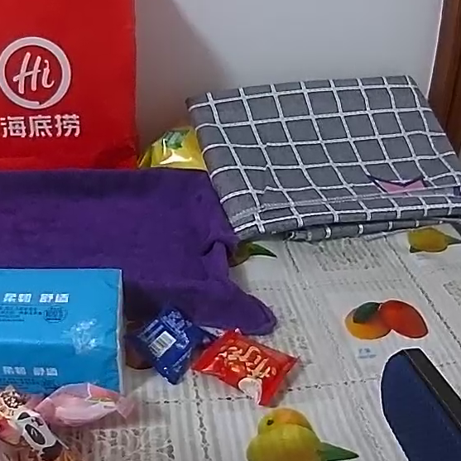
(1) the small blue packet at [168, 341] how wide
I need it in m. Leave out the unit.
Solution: 0.045
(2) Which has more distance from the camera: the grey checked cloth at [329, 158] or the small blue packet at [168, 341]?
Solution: grey checked cloth
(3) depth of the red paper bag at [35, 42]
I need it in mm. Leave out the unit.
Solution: 521
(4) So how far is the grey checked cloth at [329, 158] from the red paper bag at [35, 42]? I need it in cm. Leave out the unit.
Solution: 37.6
